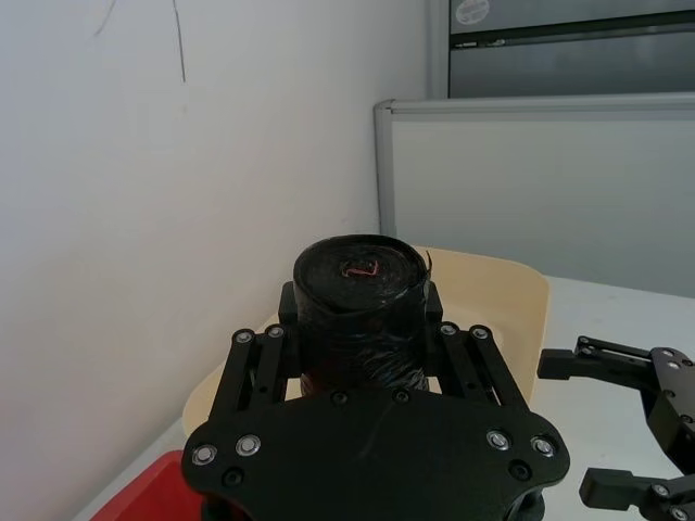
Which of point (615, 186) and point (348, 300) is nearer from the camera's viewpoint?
point (348, 300)

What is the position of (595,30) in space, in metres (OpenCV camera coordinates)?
(0.538, -0.500, 0.914)

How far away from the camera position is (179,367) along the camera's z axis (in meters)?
0.443

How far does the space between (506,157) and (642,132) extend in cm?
19.2

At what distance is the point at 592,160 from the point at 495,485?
708mm

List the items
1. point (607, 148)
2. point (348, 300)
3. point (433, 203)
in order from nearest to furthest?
point (348, 300) < point (607, 148) < point (433, 203)

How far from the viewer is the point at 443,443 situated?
102 millimetres

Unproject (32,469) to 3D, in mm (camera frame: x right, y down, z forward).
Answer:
(-238, 157, 320)

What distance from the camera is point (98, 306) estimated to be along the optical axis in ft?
1.139

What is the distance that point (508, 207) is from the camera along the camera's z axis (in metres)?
0.749

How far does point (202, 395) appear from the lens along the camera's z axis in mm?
389

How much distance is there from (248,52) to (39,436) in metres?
0.388

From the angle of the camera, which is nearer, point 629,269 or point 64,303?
point 64,303

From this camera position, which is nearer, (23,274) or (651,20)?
(23,274)

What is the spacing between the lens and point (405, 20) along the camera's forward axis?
0.833 metres

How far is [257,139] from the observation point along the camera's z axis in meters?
0.479

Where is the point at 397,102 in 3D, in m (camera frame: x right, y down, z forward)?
(0.091, -0.282, 0.753)

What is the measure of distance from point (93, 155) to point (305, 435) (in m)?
0.298

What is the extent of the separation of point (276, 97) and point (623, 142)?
523 millimetres

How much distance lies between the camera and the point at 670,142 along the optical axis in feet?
2.027

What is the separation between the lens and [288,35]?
48.7cm

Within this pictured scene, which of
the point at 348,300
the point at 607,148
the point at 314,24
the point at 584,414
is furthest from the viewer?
the point at 607,148

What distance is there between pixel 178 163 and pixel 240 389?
0.303 metres
